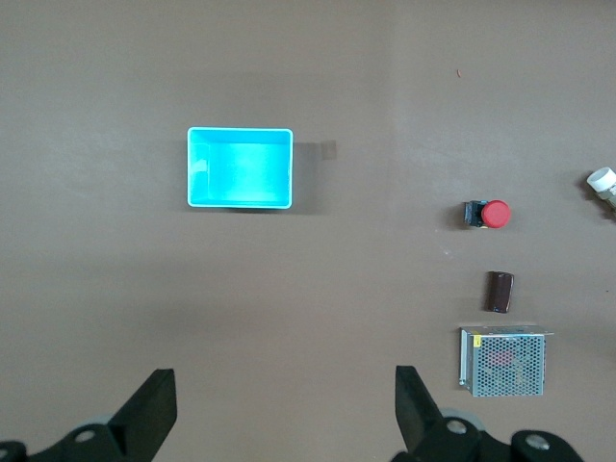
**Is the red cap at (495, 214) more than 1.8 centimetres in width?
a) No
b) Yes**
b

